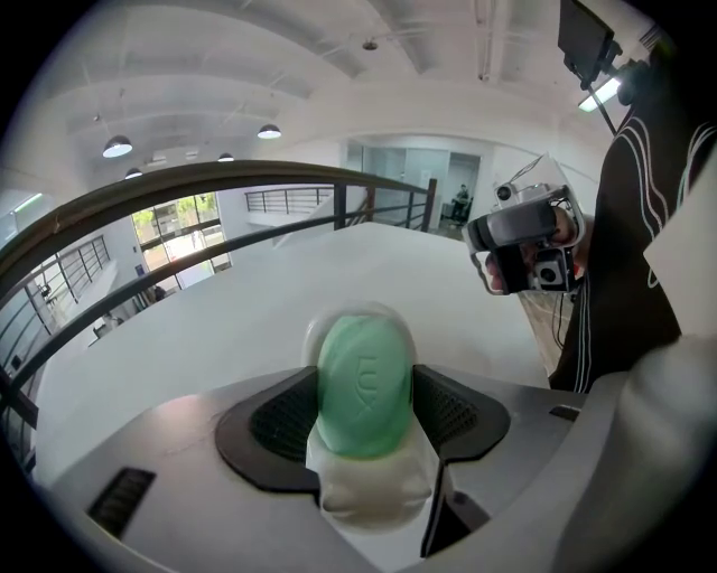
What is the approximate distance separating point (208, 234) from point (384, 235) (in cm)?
835.6

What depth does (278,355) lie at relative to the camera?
19.1cm

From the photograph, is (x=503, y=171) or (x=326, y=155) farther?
(x=326, y=155)

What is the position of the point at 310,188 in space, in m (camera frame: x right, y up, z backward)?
(-1.675, 3.141, -4.903)

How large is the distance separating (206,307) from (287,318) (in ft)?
0.574

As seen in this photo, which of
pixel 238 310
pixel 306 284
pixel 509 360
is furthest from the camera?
pixel 306 284

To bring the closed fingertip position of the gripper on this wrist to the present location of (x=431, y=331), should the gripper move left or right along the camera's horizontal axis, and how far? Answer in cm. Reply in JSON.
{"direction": "right", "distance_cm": 9.8}

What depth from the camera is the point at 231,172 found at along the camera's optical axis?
36.7 centimetres

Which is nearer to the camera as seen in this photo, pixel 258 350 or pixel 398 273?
pixel 258 350

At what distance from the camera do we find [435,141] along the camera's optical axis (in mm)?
3972

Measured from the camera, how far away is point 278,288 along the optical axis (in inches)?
12.74

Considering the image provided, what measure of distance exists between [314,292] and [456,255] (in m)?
0.516

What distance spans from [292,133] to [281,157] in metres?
0.966

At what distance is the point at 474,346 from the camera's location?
0.707 ft

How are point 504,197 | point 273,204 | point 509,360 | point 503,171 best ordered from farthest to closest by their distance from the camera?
1. point 273,204
2. point 503,171
3. point 509,360
4. point 504,197

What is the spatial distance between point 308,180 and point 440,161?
5.929 meters

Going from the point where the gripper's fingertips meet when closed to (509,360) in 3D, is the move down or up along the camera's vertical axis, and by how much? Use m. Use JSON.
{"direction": "down", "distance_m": 0.056}

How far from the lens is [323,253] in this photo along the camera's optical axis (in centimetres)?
50.2

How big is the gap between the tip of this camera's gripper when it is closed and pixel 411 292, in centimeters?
24.9

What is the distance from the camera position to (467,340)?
226 millimetres

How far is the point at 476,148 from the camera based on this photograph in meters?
3.561

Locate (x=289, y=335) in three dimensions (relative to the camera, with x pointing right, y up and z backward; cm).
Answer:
(-10.3, -7.0, -22.2)

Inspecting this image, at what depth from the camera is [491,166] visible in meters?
3.709

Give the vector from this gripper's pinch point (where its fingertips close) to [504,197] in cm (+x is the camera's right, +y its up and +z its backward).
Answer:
(15.8, 15.7, -4.0)

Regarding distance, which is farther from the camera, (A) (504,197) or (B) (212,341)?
(B) (212,341)

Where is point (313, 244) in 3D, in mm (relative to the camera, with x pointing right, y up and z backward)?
(-176, 146, -577)

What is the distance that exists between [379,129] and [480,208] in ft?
12.070
